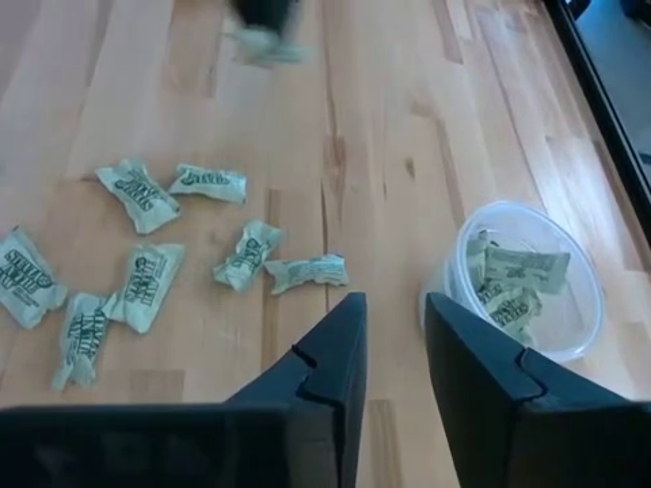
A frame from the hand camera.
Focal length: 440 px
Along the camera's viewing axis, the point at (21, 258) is 262 mm out.
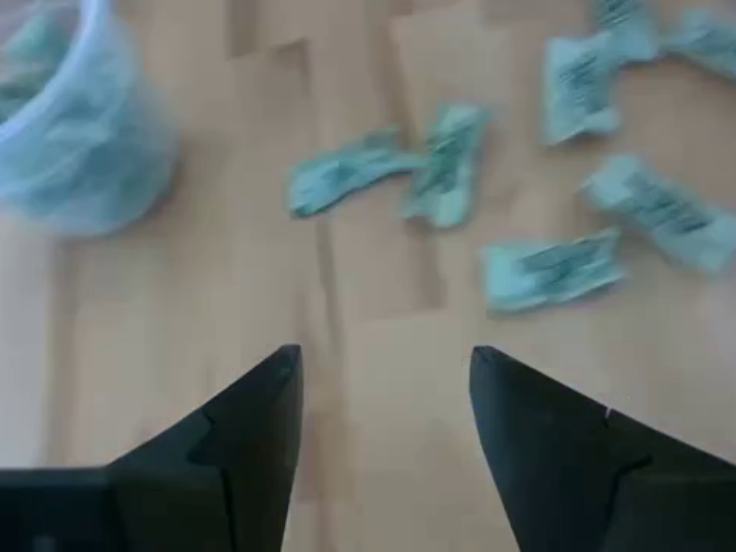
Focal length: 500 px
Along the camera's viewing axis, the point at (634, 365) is 178 mm out.
